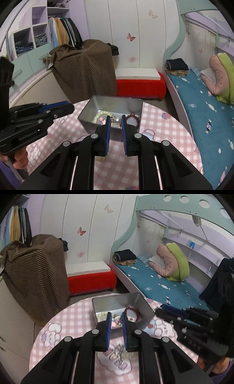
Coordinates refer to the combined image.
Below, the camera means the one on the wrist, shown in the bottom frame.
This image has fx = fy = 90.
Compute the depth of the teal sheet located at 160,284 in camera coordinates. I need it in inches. Roughly 42.4 in.
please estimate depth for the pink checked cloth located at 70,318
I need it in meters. 0.239 m from the camera.
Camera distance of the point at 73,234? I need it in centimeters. Close to 96.3 cm.
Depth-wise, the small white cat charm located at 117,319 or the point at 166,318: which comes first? The point at 166,318 sits closer.
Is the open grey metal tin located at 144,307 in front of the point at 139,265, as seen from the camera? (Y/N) Y.
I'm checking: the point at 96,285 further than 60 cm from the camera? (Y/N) Y.
